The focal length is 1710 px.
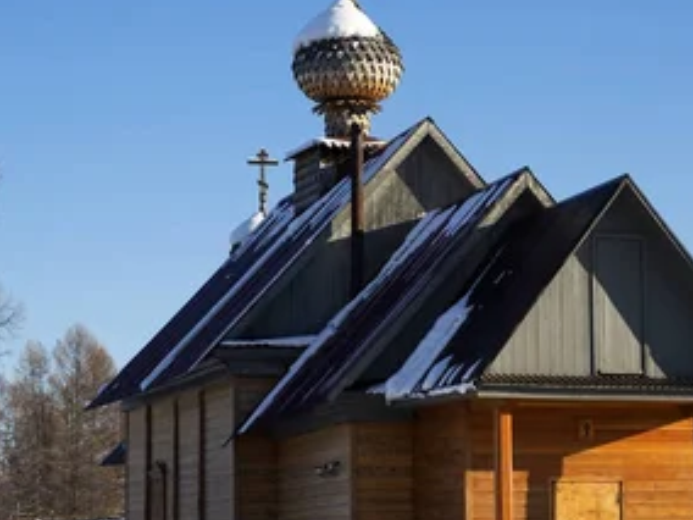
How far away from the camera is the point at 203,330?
24.7 meters

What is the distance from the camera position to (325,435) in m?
20.9

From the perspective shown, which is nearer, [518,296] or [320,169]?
[518,296]

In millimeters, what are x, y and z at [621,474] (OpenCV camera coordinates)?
(3123, 2442, 19515)

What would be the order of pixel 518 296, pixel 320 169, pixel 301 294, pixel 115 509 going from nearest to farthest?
pixel 518 296 → pixel 301 294 → pixel 320 169 → pixel 115 509

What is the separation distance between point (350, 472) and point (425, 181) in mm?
5671

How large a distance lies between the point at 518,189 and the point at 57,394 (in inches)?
2014

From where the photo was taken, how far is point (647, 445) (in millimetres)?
19666

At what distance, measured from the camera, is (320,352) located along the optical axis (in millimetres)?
21107

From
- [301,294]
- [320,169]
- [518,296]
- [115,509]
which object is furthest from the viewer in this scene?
[115,509]

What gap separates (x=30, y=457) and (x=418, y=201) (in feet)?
143

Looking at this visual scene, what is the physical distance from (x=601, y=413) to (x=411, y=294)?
257cm

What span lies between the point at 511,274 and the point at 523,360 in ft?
5.01

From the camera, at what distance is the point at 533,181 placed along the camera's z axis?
20732mm

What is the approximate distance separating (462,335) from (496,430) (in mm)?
1233

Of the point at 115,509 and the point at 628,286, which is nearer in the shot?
the point at 628,286

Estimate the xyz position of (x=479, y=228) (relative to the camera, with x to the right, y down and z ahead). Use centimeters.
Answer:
(157, -38, 2019)

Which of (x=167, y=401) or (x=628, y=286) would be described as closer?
(x=628, y=286)

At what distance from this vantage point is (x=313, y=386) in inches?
786

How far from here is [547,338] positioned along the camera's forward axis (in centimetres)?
1814

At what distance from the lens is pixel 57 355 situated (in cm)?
7104

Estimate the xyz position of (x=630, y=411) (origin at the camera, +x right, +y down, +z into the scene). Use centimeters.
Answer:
(325, 173, 1958)

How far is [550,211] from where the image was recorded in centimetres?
1997
